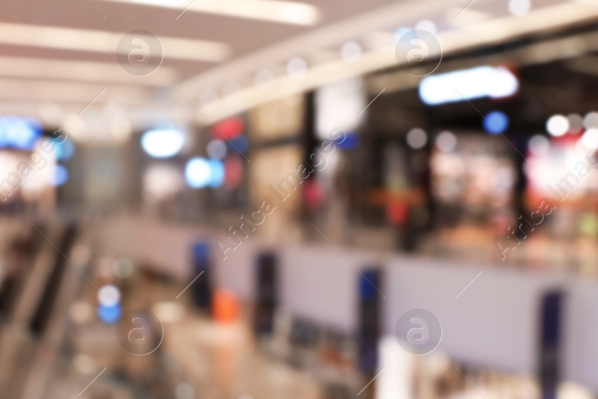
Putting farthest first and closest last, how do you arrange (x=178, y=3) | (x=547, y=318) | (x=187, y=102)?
(x=187, y=102) > (x=178, y=3) > (x=547, y=318)

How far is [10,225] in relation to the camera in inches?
667

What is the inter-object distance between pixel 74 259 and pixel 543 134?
10773 mm

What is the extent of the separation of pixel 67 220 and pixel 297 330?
21.4 ft

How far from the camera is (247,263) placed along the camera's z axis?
12270 millimetres

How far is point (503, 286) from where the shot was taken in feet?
25.2

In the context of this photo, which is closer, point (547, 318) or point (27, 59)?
point (547, 318)

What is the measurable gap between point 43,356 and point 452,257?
6.67 meters

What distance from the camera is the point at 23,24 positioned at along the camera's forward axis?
10453 mm

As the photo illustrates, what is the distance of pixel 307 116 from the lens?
15845 millimetres

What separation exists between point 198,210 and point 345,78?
4.83 m

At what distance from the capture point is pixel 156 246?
50.8ft

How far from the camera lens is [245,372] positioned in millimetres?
15246

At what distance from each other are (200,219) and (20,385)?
12328mm

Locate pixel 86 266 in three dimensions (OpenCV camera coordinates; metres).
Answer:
(-5.24, 1.65, 15.69)

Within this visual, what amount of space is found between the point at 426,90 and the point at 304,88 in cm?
344

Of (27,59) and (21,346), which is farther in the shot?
(27,59)

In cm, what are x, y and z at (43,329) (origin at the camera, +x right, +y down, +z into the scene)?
(-548, 279, 1368)

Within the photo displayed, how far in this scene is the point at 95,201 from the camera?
23255 mm

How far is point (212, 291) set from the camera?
13799mm

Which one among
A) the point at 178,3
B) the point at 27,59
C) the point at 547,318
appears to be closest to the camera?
the point at 547,318

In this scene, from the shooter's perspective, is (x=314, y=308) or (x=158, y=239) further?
(x=158, y=239)

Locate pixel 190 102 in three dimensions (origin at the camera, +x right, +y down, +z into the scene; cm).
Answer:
(-339, -302, 1998)
